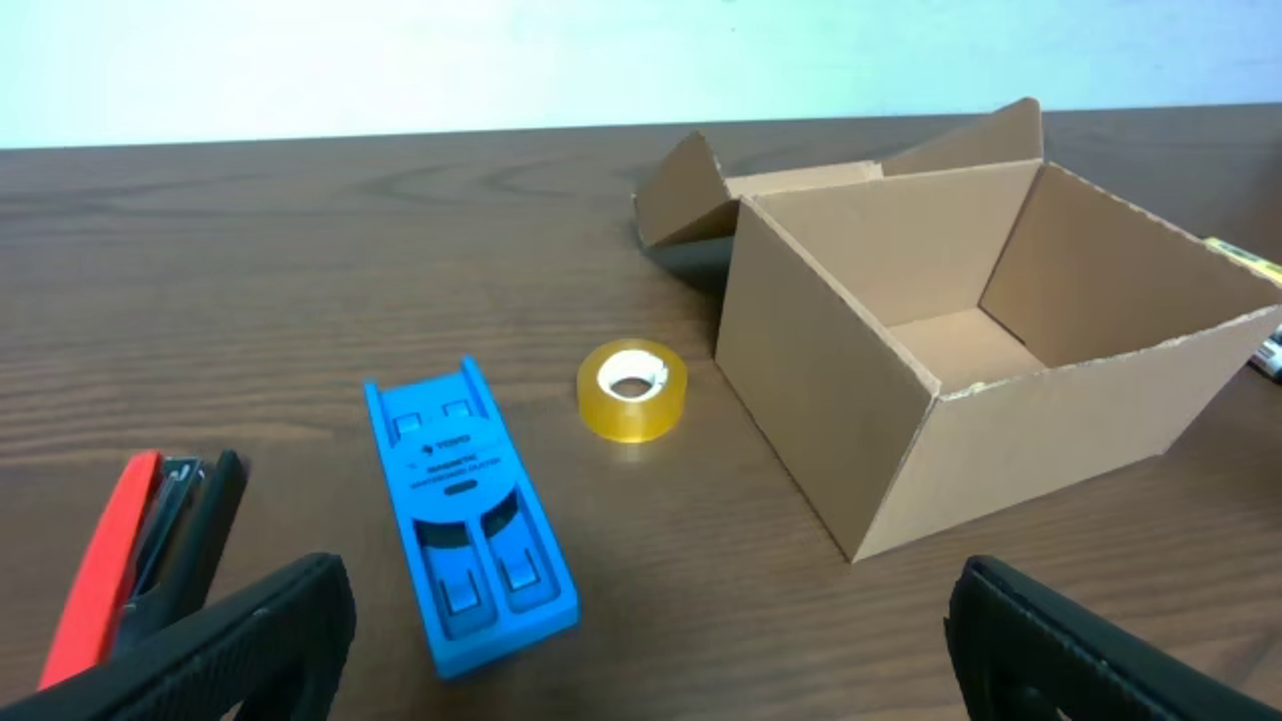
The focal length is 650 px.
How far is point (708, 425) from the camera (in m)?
0.33
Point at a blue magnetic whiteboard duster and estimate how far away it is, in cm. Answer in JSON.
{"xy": [483, 553], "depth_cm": 23.7}
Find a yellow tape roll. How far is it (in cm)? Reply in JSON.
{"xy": [625, 419], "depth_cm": 30.8}
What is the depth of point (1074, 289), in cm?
34.5
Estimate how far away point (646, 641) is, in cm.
24.0
